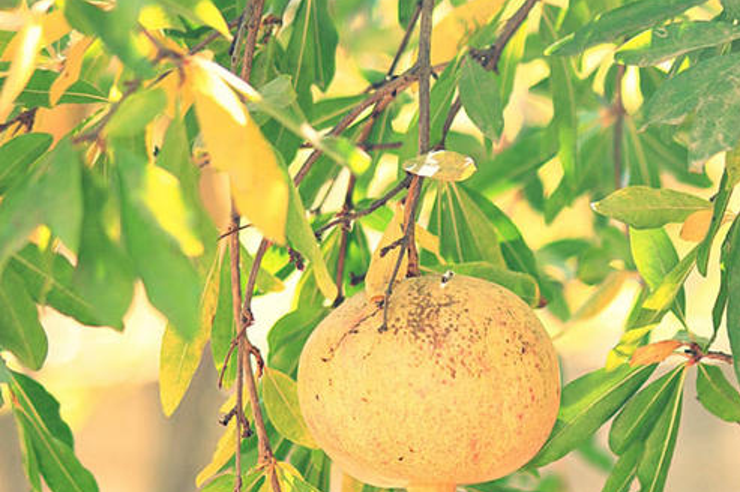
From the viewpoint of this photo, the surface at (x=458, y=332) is 602 mm away.
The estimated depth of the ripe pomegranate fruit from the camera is 600 mm.
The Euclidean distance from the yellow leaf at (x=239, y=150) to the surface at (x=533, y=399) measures 159 mm.
